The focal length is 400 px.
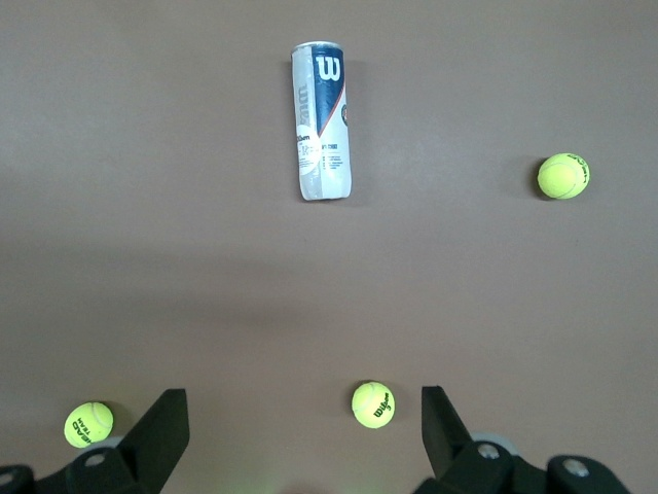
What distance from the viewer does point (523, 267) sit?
640mm

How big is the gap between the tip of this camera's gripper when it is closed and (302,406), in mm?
552

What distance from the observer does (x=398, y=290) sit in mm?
646

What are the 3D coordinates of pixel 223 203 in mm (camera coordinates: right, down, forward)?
(-170, -72, 628)

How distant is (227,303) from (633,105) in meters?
0.70

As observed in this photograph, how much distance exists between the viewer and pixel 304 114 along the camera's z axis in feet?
1.82

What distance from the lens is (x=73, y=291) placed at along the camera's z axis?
2.125ft

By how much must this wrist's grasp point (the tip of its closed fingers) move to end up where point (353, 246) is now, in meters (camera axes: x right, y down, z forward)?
(0.045, -0.063, 0.474)

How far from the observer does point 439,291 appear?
0.65 meters

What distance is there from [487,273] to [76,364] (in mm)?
701

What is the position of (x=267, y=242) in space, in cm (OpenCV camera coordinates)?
(-10.2, -1.0, 63.7)

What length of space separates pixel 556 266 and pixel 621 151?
7.91 inches

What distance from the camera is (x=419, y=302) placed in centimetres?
64.8

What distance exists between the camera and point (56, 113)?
0.61m

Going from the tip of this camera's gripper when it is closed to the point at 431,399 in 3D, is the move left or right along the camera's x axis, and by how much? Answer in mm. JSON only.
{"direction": "right", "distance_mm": 45}

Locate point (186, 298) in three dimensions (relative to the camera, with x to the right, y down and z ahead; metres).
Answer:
(-0.237, 0.082, 0.649)

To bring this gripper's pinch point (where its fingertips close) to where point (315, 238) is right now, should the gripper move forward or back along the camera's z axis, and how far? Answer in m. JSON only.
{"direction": "forward", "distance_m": 0.472}

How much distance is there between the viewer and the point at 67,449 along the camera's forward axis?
2.250 feet

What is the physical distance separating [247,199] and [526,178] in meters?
0.44

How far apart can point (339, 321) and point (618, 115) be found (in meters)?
0.54

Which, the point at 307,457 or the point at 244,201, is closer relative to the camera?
the point at 244,201

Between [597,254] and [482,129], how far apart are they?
27.7 centimetres

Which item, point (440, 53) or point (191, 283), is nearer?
point (440, 53)

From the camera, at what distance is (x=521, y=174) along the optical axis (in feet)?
2.03
